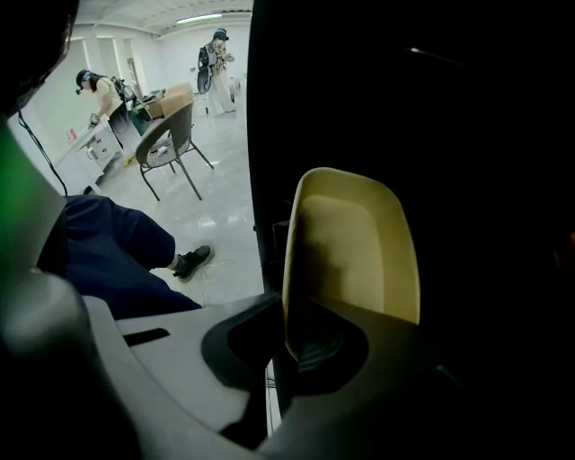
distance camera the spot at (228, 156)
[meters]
1.27 m.
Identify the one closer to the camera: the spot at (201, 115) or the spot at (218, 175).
The spot at (218, 175).
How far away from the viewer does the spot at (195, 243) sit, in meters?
0.81 m.
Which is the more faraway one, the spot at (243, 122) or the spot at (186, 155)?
The spot at (243, 122).
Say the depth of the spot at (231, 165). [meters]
1.20 m.
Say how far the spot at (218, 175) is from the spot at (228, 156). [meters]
0.31 m.
